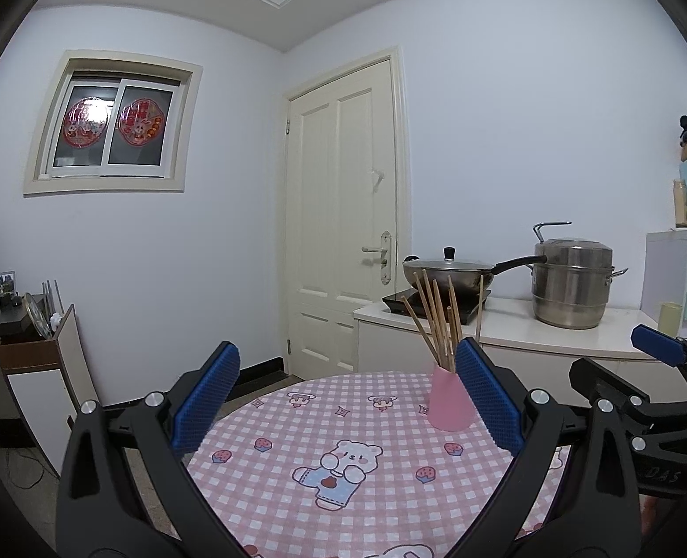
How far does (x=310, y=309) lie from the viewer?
5.517ft

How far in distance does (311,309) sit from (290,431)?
1313 mm

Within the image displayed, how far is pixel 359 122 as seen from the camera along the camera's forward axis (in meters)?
1.287

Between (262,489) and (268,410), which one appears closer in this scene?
(262,489)

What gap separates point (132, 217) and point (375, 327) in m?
1.320

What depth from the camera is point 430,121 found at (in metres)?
1.042

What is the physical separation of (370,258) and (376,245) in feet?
0.245

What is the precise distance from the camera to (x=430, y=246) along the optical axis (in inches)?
44.75

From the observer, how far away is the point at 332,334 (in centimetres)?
158.2

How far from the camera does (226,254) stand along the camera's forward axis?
1546 millimetres

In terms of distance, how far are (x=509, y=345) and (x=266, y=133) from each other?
1835 mm

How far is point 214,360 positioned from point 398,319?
68.4 cm

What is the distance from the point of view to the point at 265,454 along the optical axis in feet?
1.020

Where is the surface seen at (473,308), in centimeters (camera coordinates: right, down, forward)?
(34.6, 8.2, 66.4)

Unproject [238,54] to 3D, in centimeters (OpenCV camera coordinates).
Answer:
(-76.1, -156.8, 131.9)

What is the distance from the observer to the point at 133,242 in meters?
1.104

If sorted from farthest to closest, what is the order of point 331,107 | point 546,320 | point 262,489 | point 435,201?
point 331,107, point 435,201, point 546,320, point 262,489

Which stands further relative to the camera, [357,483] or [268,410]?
[268,410]

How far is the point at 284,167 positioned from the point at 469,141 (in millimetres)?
1203

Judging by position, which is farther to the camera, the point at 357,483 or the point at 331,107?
the point at 331,107

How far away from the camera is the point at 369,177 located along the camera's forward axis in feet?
4.228

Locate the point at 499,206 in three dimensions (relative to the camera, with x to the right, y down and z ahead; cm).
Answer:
(61.5, -28.1, 91.8)

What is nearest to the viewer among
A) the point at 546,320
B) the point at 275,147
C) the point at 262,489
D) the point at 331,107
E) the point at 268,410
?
the point at 262,489
